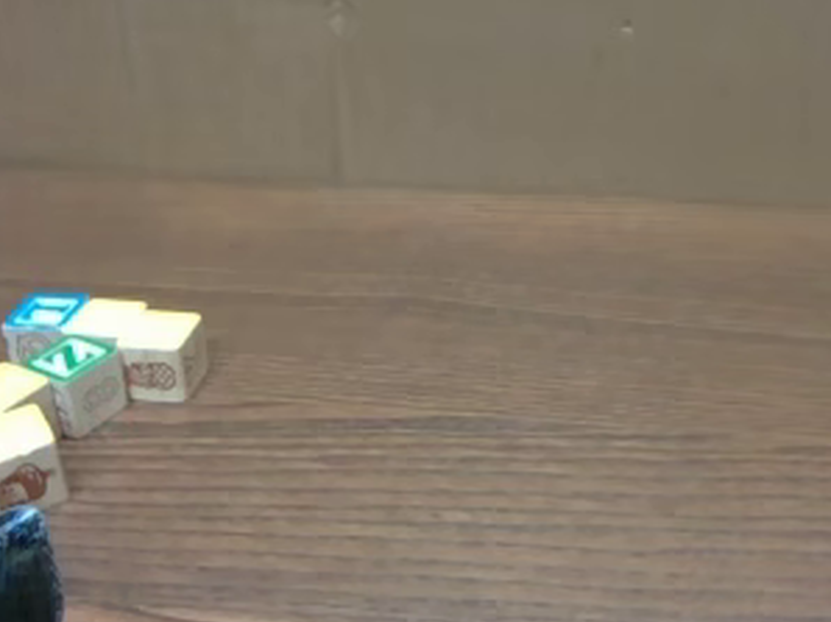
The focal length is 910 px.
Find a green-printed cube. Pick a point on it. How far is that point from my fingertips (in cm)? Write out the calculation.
Where the fingertips would meet: pixel (486, 559), depth ≈ 9.5 cm
Green-printed cube: pixel (85, 369), depth ≈ 39.1 cm
Forward = object depth - fingertip depth = 39.1 - 9.5 = 29.6 cm
Right of the fingertips ≈ -17.5 cm
Down from the fingertips ≈ 2.7 cm
Straight-line distance = √(forward² + right² + down²) = √(29.6² + (-17.5)² + 2.7²) = 34.5 cm
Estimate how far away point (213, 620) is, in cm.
30.9
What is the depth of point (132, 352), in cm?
40.8
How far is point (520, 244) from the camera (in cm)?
56.9
